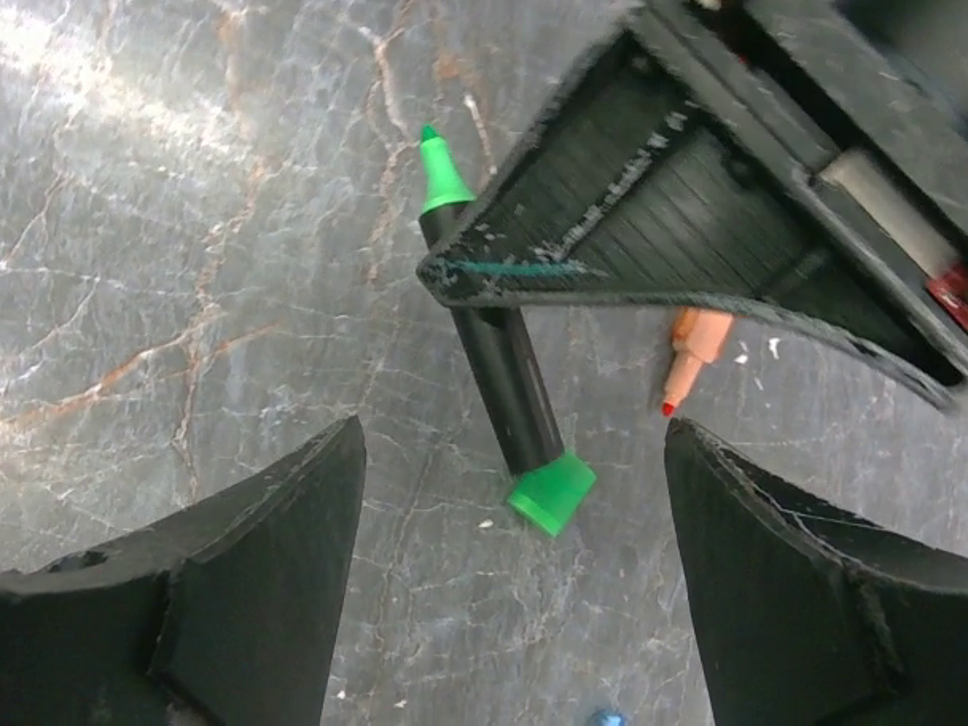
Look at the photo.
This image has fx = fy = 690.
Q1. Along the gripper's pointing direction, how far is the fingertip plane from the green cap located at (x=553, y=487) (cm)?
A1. About 4.8 cm.

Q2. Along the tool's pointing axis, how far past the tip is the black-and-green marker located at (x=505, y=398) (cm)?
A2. About 2.0 cm.

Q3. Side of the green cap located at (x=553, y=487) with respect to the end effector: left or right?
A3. Right.

